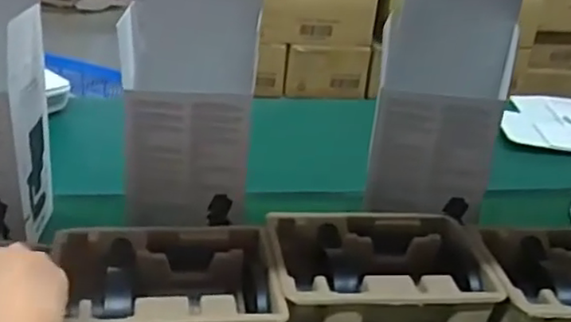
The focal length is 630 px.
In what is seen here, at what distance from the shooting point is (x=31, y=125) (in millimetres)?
754

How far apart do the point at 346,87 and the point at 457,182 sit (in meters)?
1.19

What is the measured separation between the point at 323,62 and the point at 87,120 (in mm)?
982

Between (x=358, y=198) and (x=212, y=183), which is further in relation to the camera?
(x=358, y=198)

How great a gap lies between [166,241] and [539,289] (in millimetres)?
390

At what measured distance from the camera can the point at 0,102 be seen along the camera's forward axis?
26.76 inches

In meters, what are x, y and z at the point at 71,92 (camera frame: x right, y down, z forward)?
(-0.393, -0.125, 1.136)

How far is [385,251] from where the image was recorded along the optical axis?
2.416 ft

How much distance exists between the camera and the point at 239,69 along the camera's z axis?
2.377 feet

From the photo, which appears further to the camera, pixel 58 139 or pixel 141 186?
pixel 58 139

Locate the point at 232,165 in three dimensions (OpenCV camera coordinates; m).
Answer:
(-0.066, 0.005, 0.774)

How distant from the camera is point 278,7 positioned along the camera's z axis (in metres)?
1.87

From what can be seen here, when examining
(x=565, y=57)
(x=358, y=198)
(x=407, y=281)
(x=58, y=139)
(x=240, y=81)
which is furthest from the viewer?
(x=565, y=57)

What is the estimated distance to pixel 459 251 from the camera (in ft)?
2.36

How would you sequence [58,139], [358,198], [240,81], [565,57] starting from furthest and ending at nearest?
[565,57], [58,139], [358,198], [240,81]

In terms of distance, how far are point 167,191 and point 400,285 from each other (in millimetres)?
300

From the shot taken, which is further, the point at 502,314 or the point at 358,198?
the point at 358,198

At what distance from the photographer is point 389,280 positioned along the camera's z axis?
65.4 centimetres

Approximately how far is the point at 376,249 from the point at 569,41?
2.03m

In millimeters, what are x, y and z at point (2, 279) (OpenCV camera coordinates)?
(-217, 91, 481)

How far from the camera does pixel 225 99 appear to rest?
725 mm

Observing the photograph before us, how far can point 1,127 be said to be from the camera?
0.69 meters

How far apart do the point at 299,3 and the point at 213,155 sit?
3.974 feet
